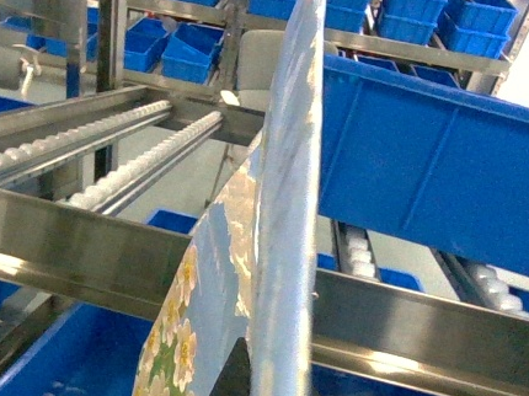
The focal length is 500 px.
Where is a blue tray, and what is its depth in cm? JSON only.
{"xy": [418, 154], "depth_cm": 54.4}
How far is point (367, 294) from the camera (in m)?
0.46
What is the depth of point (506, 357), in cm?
45.9
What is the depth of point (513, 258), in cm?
57.8
